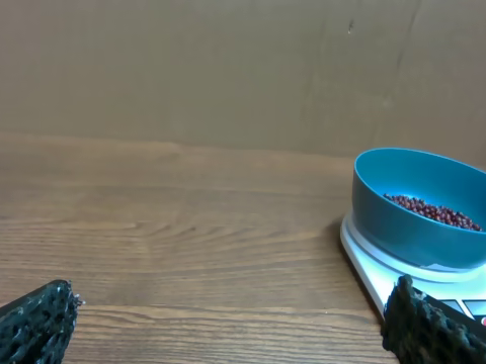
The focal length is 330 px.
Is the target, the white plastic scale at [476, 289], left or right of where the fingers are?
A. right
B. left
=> A.
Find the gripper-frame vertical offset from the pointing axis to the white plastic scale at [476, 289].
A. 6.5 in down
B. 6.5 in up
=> A.
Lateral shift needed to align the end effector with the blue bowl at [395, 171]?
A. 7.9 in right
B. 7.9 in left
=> A.
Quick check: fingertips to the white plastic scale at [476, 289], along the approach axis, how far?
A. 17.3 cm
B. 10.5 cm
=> A.
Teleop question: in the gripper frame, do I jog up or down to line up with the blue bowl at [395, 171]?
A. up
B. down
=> B.
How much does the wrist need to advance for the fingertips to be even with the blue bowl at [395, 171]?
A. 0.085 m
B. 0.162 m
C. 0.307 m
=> C.
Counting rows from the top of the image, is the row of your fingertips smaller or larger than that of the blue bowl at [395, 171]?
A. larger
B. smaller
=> A.
